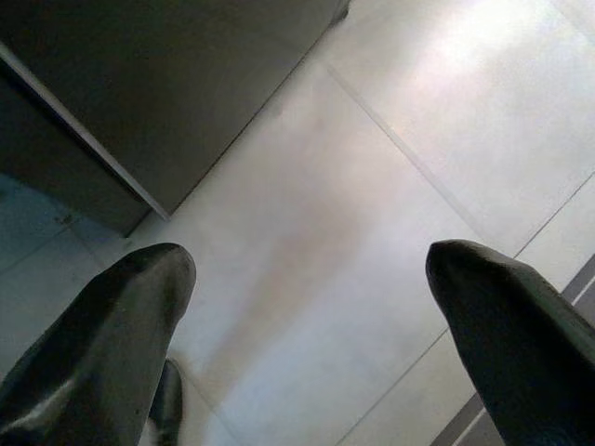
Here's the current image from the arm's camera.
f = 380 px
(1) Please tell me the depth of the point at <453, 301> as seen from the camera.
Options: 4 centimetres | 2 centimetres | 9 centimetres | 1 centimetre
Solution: 9 centimetres
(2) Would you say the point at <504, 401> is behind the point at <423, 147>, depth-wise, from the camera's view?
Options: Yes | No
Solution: No
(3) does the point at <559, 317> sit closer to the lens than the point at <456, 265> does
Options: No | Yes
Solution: Yes
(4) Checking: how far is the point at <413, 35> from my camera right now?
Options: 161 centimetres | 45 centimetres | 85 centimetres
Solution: 85 centimetres
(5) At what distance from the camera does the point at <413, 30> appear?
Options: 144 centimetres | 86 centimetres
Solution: 86 centimetres
